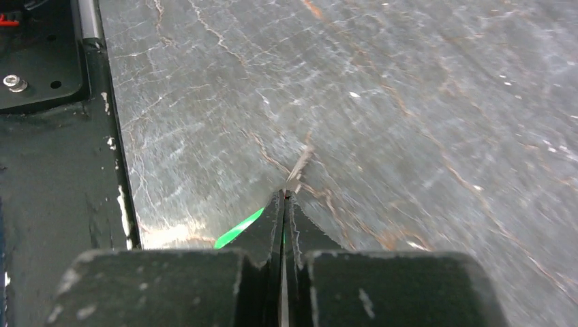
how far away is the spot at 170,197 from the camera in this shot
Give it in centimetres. roughly 17.3 cm
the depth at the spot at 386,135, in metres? roughly 0.205 m
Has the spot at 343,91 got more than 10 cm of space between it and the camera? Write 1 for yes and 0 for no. 1
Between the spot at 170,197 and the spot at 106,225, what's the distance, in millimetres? roughly 36 mm
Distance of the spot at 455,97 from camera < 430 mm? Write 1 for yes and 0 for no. 1
